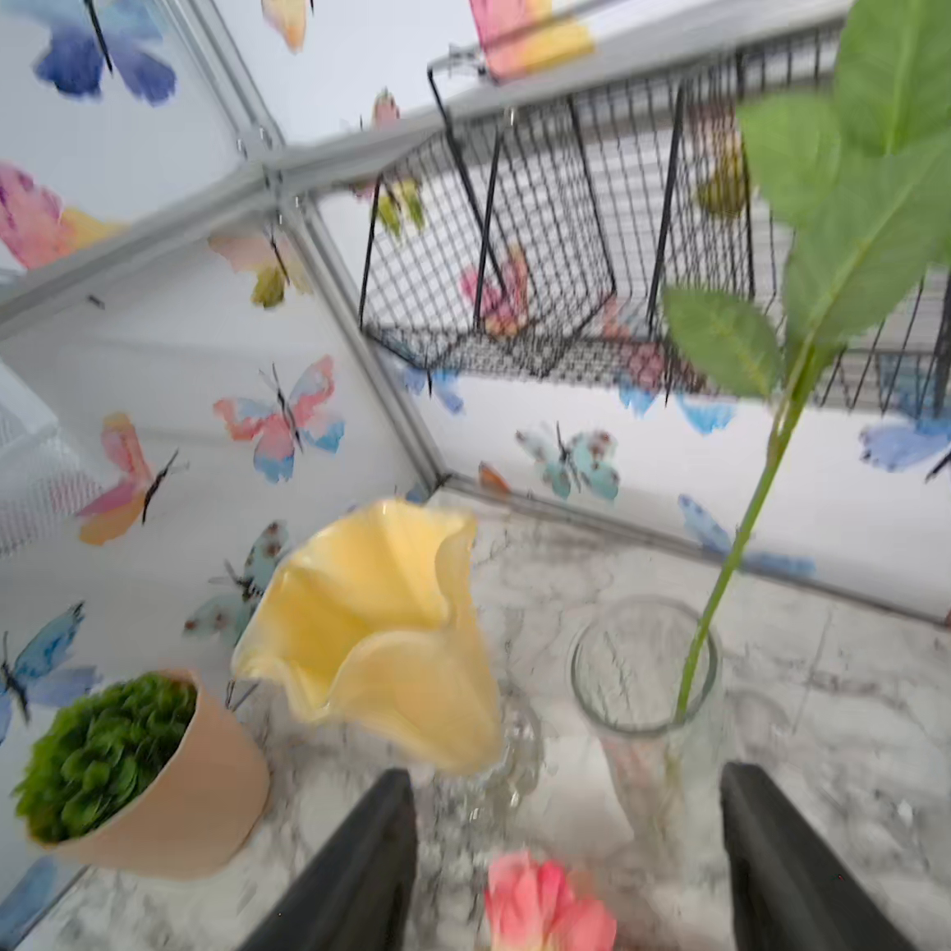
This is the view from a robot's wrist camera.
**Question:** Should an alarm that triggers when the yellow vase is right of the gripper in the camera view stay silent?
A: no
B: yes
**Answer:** B

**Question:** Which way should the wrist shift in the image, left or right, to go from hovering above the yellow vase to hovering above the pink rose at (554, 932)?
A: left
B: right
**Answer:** B

